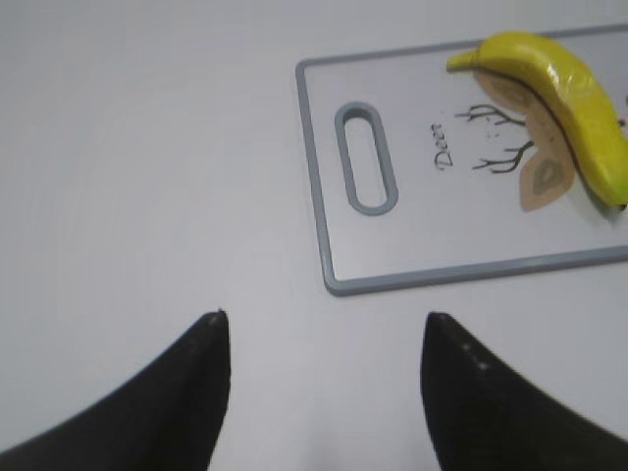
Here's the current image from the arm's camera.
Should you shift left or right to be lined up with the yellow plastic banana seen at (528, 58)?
right

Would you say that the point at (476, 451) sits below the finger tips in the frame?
yes

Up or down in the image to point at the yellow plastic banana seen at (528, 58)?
up

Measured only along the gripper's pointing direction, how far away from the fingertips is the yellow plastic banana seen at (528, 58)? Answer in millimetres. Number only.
325

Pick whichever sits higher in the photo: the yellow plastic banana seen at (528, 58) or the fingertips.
the yellow plastic banana seen at (528, 58)

